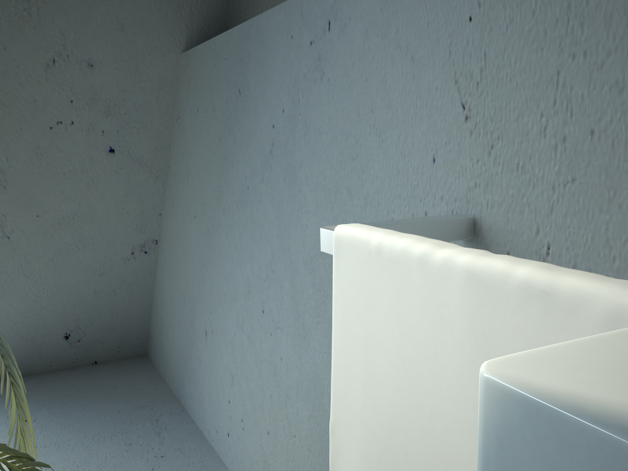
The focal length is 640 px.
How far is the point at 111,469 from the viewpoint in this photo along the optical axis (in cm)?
189

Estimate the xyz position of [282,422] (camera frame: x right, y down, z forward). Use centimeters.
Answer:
(-7, 43, 145)

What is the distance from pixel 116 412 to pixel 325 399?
133 cm

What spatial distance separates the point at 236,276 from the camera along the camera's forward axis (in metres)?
1.64

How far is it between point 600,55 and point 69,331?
2.42m

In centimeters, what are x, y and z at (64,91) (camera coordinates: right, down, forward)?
(-73, -42, 185)

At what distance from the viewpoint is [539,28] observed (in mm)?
678

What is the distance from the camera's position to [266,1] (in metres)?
1.61

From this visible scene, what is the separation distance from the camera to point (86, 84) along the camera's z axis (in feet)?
6.10

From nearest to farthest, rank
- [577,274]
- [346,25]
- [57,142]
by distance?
1. [577,274]
2. [346,25]
3. [57,142]

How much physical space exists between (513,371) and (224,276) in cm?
157

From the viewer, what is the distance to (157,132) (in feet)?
6.80

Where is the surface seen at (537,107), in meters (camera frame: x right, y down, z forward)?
(0.24, -0.14, 0.69)

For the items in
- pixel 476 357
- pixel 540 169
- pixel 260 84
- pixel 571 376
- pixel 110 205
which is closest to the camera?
pixel 571 376

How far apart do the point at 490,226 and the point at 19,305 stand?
210 cm

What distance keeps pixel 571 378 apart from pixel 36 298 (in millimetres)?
2470

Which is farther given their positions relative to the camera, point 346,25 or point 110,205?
point 110,205

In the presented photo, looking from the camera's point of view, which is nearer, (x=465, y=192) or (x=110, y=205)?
(x=465, y=192)

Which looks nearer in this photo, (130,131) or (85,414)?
(130,131)

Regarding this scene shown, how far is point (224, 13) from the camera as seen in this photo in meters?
1.87

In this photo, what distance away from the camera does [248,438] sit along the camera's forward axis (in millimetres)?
1684

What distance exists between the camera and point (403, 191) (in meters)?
0.93

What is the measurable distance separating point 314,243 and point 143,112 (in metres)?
1.03
